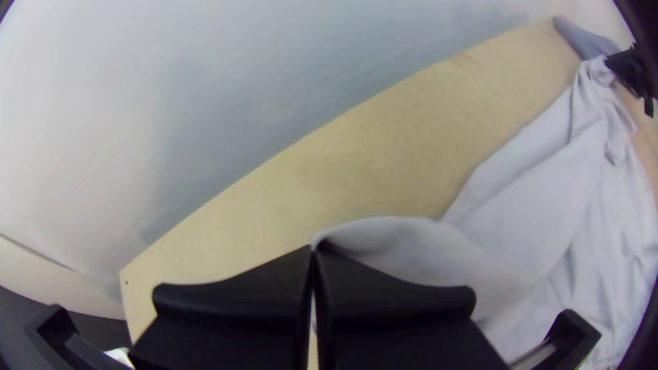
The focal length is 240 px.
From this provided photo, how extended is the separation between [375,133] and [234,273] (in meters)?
0.195

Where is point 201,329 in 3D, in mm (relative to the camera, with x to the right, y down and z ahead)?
(-22, 28, 37)

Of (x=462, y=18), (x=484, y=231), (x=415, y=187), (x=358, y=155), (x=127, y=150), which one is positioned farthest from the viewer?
(x=462, y=18)

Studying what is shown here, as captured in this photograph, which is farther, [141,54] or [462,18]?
[462,18]

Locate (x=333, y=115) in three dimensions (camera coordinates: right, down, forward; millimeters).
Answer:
(38, -134, 413)

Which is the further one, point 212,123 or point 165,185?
point 165,185

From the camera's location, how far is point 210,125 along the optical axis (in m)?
0.322

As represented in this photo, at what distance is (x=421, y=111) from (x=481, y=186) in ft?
0.331

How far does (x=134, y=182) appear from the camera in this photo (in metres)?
0.320

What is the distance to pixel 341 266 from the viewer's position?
0.071m

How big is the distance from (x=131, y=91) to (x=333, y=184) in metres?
0.280

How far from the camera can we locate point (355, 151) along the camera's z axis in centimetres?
22.6

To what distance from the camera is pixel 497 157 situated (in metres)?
0.170

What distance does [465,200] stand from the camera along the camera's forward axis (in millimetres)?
168

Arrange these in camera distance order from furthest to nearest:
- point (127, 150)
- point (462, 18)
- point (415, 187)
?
point (462, 18)
point (127, 150)
point (415, 187)

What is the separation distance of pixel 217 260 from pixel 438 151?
0.244 meters

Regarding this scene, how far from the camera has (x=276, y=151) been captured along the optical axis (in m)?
0.421

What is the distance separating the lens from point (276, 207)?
0.228 m

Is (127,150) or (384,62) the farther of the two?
(384,62)

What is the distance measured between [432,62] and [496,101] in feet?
0.888

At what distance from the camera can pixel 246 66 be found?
277 mm

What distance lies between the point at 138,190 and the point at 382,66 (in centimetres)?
48.6

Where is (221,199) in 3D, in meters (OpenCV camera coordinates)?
(-0.103, 0.011, 0.256)
